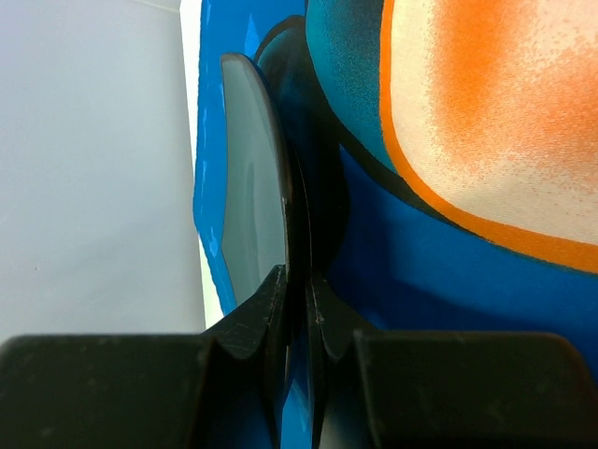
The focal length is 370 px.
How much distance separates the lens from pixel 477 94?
95 millimetres

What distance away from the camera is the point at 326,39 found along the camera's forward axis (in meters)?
0.159

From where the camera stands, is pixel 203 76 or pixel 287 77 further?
pixel 203 76

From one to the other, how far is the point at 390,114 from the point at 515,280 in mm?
65

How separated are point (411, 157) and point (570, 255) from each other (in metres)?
0.053

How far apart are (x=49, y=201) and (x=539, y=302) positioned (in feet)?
1.968

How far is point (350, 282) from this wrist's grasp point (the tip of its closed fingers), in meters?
0.025

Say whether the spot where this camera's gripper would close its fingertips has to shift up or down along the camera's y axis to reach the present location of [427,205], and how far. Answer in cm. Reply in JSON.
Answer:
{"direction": "up", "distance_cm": 2.6}

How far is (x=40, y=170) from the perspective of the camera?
1.700 feet

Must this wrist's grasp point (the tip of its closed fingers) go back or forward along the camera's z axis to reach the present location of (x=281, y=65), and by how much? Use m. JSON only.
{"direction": "forward", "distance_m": 0.054}

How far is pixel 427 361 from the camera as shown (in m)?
0.032

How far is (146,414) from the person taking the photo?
0.029m

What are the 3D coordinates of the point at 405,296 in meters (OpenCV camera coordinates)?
(0.038, 0.026, 0.127)

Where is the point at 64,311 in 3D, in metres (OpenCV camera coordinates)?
(-0.332, 0.126, 0.522)

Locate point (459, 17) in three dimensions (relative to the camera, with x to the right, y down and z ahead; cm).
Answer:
(4.4, -5.5, 9.8)

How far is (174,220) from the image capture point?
59.2cm

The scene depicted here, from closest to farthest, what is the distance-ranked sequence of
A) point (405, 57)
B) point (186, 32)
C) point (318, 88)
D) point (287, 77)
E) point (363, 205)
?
point (405, 57)
point (363, 205)
point (318, 88)
point (287, 77)
point (186, 32)

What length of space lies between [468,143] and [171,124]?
57.4 centimetres

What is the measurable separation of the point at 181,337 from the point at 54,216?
589 mm

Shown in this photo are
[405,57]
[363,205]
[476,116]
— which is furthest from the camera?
[363,205]

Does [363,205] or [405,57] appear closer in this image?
[405,57]

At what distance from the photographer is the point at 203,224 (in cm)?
47.9

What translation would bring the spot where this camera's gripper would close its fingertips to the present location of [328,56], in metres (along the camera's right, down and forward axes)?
(0.014, -0.092, 0.008)

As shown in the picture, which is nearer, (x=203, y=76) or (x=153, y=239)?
(x=203, y=76)

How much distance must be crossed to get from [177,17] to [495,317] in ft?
2.223

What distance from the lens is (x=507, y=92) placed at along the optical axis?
0.088 metres

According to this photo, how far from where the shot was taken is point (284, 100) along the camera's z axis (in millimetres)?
197
